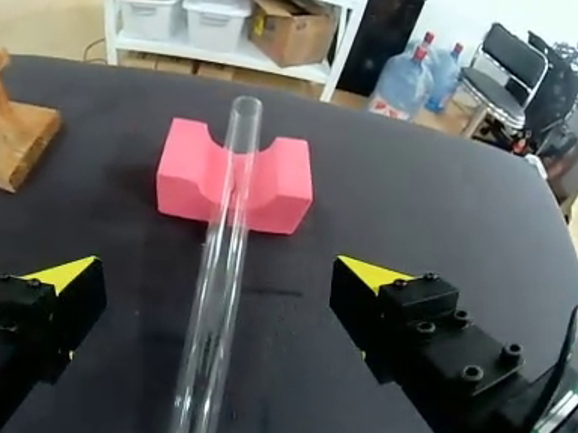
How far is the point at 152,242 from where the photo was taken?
163 millimetres

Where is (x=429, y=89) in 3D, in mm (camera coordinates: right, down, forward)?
(699, -558, 1332)

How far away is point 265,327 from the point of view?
15.9 cm

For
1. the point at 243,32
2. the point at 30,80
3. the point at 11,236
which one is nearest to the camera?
the point at 11,236

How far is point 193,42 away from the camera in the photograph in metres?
1.261

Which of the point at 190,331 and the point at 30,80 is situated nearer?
the point at 190,331

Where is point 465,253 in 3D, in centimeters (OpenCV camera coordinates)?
(14.4, 3.6, 23.0)

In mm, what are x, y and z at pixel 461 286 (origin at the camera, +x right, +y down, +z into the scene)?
(129, 58, 210)

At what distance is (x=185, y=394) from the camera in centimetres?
12.8

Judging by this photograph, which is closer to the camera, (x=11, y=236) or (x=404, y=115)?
(x=11, y=236)

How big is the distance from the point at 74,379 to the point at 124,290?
55mm

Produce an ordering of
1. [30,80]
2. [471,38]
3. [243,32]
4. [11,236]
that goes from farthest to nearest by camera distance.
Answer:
1. [471,38]
2. [243,32]
3. [30,80]
4. [11,236]

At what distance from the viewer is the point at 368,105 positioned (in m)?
1.588

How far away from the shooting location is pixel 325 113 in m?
0.273

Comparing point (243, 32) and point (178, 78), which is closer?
point (178, 78)

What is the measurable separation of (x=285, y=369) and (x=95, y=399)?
9.2 cm

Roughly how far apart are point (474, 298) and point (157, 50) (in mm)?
1547

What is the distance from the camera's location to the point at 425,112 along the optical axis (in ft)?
6.064

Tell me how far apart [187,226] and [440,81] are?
195.8 cm

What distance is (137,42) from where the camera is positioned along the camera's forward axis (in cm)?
122.6

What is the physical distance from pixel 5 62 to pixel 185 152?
11.2 cm

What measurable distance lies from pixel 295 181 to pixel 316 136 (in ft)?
0.331

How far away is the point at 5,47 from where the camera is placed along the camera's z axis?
117.9cm
